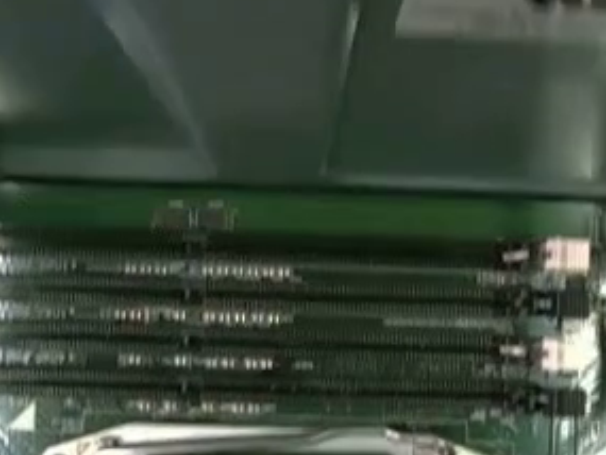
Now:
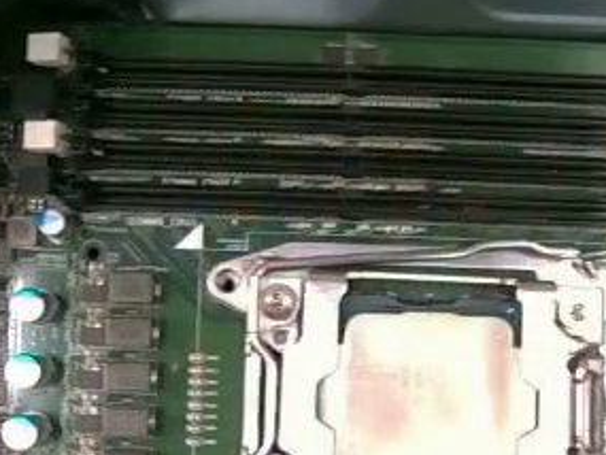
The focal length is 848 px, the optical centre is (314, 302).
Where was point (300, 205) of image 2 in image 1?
[141, 381]
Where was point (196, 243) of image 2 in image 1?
[28, 423]
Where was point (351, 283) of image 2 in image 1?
out of view
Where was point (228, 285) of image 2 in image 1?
out of view
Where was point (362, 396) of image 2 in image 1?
out of view
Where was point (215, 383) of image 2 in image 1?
out of view
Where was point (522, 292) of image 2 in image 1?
out of view
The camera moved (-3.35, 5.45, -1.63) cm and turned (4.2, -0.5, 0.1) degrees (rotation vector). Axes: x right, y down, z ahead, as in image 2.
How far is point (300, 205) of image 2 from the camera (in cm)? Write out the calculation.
Match in image 1: (141, 381)
Lens distortion: small
With the camera's turn undone = (141, 381) rotated by (-4.2, 0.5, -0.1) degrees = (147, 444)
Parallax in y = 444 - 205 = 239 px
Pixels from centre = 444 - 302 = 142 px
Depth = (focal length * move down - pixels from centre * move ahead) / parallax = (848 * 5.45 - 142 * (-1.63)) / 239 = (4621.6 - (-231.46)) / 239 = 4853.06 / 239 = 20.3 cm
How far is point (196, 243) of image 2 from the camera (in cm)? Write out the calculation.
Match in image 1: (28, 423)
Lens distortion: small
With the camera's turn undone = (28, 423) rotated by (-4.2, 0.5, -0.1) degrees = (33, 487)
Parallax in y = 487 - 243 = 244 px
Pixels from centre = 487 - 302 = 185 px
Depth = (focal length * move down - pixels from centre * move ahead) / parallax = (848 * 5.45 - 185 * (-1.63)) / 244 = (4621.6 - (-301.55)) / 244 = 4923.15 / 244 = 20.2 cm
